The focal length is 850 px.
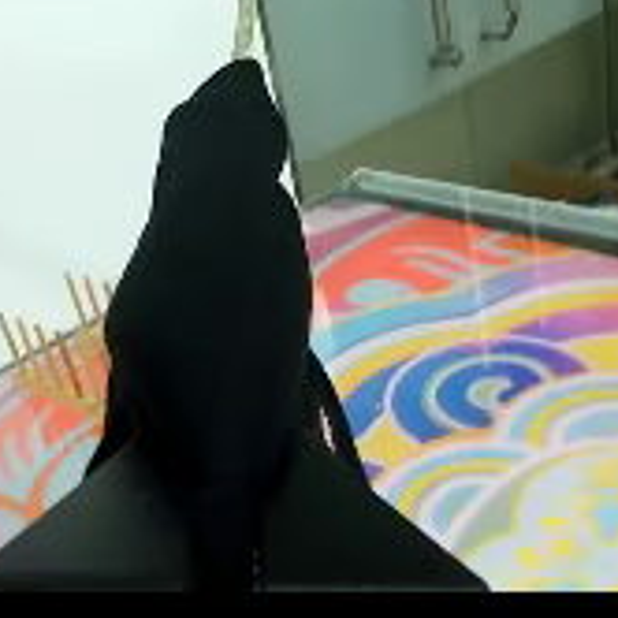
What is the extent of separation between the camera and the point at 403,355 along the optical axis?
3.200 ft

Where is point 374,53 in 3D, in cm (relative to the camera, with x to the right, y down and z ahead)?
(14.9, -59.3, 202.3)

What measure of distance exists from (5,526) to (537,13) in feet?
6.66

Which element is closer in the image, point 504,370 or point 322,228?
point 504,370

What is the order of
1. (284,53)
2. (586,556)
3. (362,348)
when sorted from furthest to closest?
(284,53) > (362,348) > (586,556)

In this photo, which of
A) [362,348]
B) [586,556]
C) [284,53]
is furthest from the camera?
[284,53]

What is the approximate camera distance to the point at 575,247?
1.13m

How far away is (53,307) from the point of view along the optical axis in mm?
1174

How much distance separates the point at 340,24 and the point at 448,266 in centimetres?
97.6

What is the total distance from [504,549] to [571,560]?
1.92 inches

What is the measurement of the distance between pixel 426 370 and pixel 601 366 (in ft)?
0.56

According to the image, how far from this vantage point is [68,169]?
1.14m

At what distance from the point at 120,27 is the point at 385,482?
0.70 m

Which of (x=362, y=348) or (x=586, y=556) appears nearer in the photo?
(x=586, y=556)

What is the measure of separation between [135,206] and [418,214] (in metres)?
0.43

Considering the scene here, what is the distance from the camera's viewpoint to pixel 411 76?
2118mm

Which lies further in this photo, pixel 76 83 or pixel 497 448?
pixel 76 83

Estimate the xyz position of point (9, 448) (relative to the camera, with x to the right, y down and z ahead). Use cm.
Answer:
(-34.0, 15.9, 94.0)

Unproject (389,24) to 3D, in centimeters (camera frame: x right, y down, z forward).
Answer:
(18.3, -66.1, 202.5)

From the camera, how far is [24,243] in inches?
44.22

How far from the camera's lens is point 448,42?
2.16 m

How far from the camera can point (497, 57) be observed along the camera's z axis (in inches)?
90.11

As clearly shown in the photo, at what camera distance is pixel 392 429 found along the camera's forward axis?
33.55 inches
